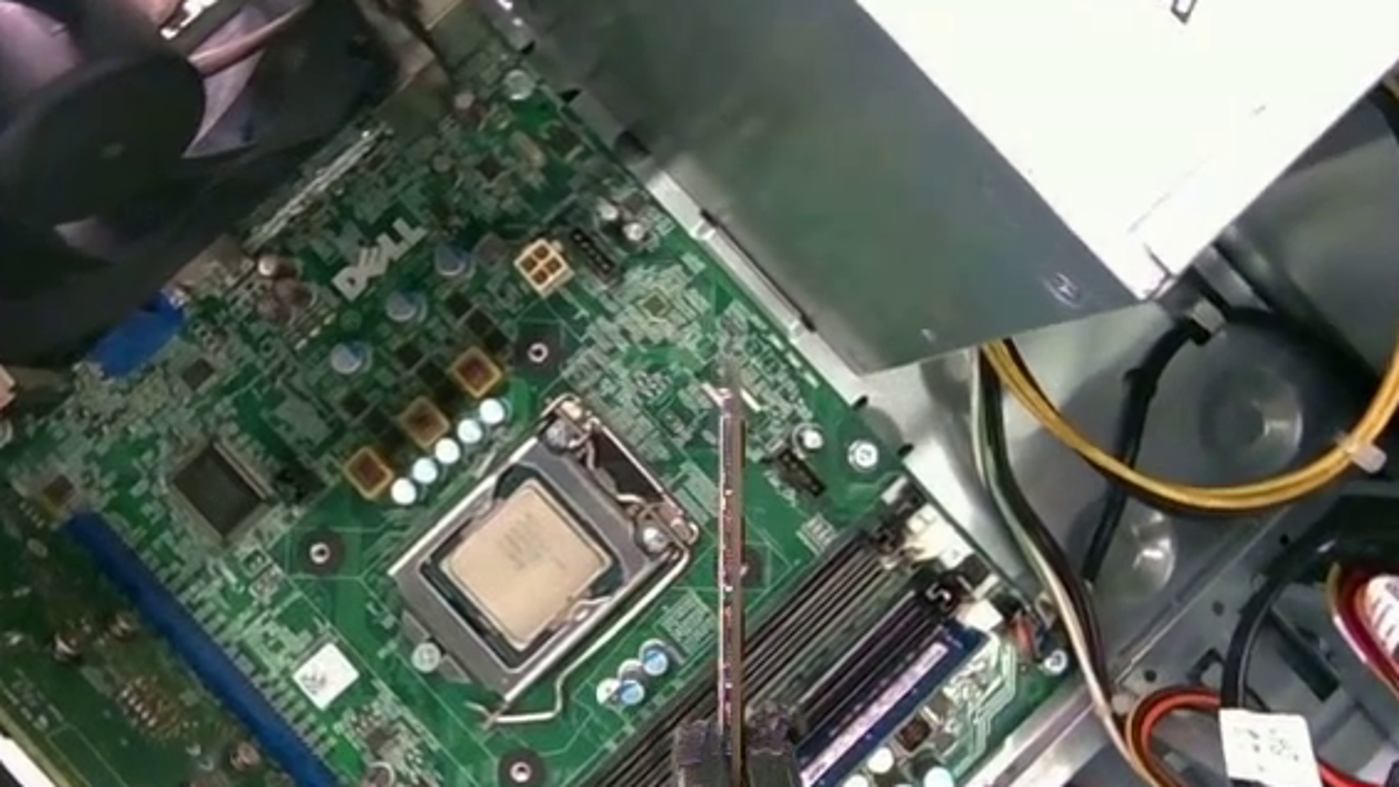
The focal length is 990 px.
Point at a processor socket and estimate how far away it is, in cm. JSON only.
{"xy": [568, 530], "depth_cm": 24.5}
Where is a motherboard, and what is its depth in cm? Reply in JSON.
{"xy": [325, 580], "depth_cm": 24.9}
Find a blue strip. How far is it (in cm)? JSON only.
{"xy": [90, 530], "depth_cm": 23.8}
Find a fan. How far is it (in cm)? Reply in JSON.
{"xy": [73, 147], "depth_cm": 14.9}
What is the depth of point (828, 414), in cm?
25.6
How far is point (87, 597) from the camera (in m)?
0.22
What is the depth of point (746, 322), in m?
0.26
